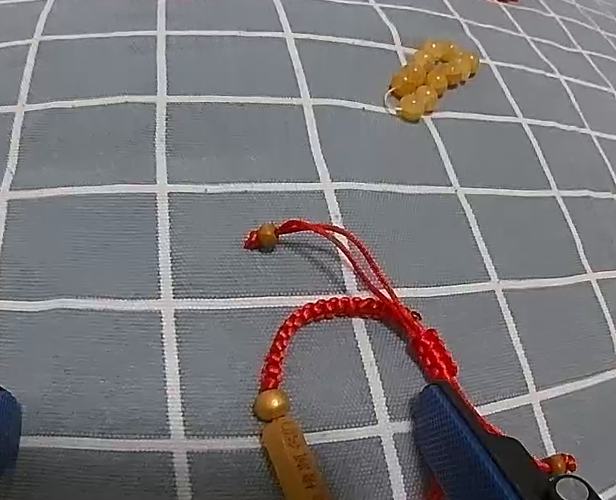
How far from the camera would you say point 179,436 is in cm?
10.7

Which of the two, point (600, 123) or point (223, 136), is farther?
point (600, 123)

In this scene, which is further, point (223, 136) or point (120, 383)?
point (223, 136)

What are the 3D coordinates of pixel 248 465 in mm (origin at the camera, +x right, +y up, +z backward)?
(-12, -50, -106)

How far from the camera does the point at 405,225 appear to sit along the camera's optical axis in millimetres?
153

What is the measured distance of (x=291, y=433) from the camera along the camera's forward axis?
0.354 ft

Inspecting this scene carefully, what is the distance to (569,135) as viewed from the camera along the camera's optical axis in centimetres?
20.6

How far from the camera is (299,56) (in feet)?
0.598

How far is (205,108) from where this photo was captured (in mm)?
159

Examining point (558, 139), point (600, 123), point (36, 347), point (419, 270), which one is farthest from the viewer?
point (600, 123)

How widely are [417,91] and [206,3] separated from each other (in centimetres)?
9.5

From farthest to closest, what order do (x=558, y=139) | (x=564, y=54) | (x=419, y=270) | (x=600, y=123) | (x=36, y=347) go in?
1. (x=564, y=54)
2. (x=600, y=123)
3. (x=558, y=139)
4. (x=419, y=270)
5. (x=36, y=347)

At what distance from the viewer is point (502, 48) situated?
0.756 feet

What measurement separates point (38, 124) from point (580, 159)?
0.221 m

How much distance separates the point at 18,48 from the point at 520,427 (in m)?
0.218

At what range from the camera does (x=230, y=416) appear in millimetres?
112

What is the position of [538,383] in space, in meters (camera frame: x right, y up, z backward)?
(0.071, -0.039, -0.135)

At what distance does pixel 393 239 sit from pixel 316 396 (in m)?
0.055

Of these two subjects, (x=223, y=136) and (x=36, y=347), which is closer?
(x=36, y=347)

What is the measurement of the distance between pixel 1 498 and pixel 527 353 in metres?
0.149

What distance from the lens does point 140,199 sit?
138mm

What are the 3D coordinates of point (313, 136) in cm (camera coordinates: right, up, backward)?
(0.3, 3.8, -16.3)

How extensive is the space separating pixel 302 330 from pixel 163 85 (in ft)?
0.321
